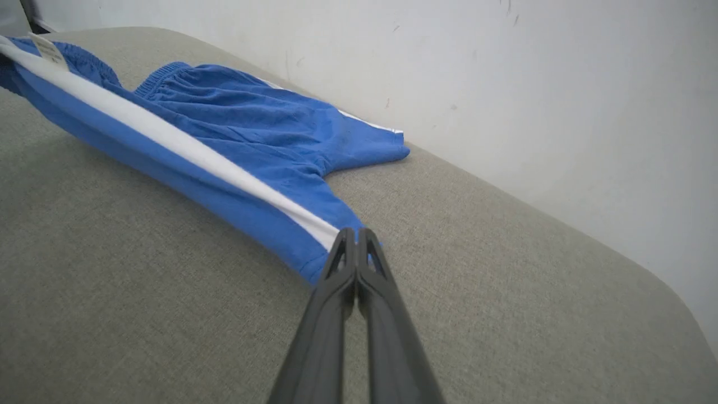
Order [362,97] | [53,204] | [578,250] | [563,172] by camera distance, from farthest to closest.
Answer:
[362,97]
[563,172]
[578,250]
[53,204]

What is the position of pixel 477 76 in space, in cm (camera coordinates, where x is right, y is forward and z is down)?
(20.3, 46.5, -21.2)

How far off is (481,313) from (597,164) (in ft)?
1.30

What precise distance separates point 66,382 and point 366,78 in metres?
0.58

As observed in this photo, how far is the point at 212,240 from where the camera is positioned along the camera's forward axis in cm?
20.7

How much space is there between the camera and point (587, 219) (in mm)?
493

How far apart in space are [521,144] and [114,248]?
1.850 ft

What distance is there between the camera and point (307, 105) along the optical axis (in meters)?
0.38

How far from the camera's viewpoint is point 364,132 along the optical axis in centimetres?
37.3

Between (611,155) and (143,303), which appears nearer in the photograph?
(143,303)

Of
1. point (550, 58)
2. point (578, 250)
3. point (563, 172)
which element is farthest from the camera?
point (563, 172)

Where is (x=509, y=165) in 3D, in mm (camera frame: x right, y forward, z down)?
(285, 514, -67)

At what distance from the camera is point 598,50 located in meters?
0.37

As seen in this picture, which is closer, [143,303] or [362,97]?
[143,303]

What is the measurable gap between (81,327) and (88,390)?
0.123 ft

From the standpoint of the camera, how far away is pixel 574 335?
0.23m

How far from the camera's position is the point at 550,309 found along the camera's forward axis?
24.6 centimetres

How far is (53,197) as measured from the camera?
0.20 metres

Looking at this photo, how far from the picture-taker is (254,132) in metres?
0.29

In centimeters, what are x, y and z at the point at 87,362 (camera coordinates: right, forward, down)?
(-14.8, 14.3, 8.8)

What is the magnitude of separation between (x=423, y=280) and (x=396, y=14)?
46.3 cm

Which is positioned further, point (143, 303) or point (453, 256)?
point (453, 256)

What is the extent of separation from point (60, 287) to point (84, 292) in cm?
1.5
